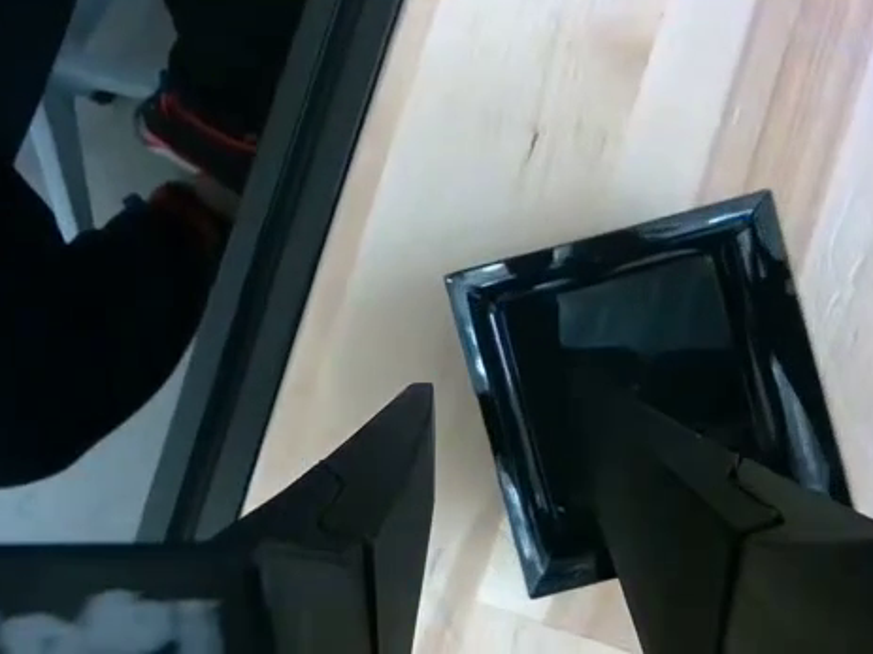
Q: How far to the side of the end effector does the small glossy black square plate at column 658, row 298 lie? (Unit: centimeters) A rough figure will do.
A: right 3
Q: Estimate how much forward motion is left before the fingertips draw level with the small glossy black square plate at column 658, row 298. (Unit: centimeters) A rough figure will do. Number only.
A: 2
